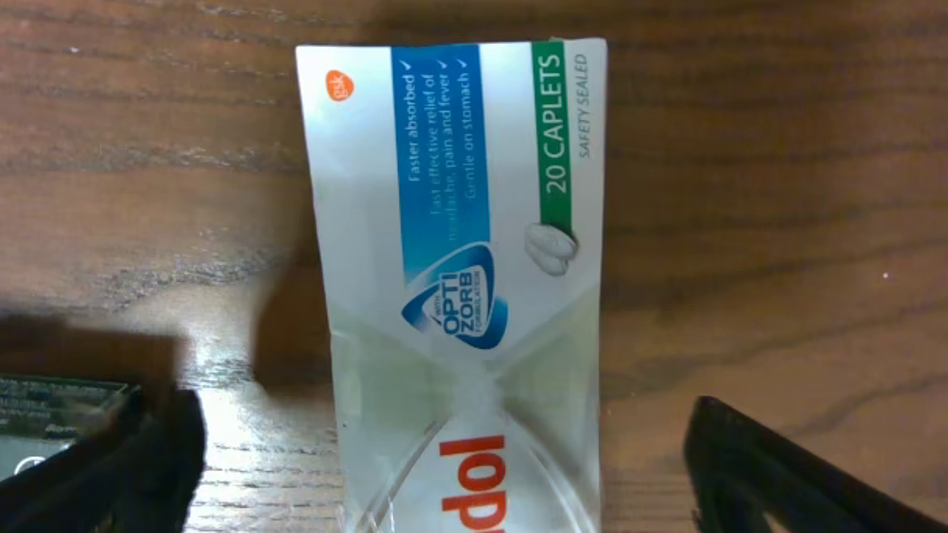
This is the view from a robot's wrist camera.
measured depth of the white Panadol box at (474, 95) = 7.8 centimetres.
end effector lateral offset to the white Panadol box at (474, 95) = Right: 0.5 centimetres.
